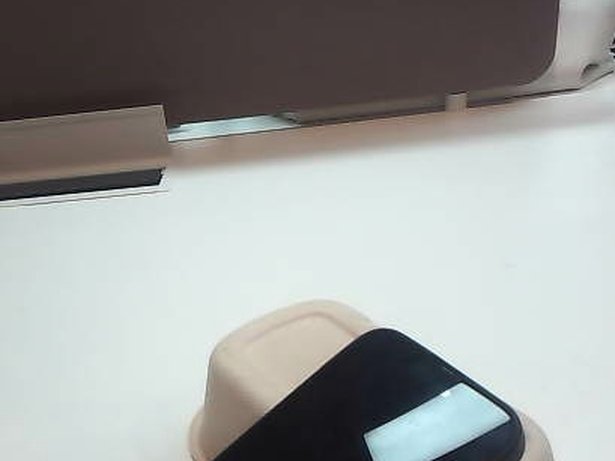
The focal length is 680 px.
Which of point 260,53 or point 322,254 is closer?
point 322,254

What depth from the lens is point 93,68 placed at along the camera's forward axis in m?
0.746

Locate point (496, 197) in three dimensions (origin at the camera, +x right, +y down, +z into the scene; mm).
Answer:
(155, -26, 573)

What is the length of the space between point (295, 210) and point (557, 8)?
394 millimetres

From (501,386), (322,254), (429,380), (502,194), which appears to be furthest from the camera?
(502,194)

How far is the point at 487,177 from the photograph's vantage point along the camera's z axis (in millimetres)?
612

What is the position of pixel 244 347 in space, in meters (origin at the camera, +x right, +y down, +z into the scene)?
(-0.029, 0.054, 0.311)

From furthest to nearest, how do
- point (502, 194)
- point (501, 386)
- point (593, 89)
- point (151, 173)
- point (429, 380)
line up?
point (593, 89), point (151, 173), point (502, 194), point (501, 386), point (429, 380)

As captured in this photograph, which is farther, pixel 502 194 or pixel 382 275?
pixel 502 194

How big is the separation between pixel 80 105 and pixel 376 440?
63.7 cm

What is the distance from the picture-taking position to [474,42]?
2.532 feet

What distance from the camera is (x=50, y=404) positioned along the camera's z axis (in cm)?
36.8

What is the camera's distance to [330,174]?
2.146 ft

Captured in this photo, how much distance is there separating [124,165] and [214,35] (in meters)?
0.169

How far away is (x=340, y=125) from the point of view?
79.8cm

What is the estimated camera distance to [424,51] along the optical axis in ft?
2.530

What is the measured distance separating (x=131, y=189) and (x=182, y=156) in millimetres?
95

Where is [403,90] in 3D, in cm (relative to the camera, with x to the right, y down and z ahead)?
(10.7, -15.6, 78.9)

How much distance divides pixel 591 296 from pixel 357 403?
0.238m

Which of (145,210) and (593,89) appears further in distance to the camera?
(593,89)

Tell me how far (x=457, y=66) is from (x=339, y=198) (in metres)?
0.275

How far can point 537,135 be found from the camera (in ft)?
2.290

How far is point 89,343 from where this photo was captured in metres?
0.422
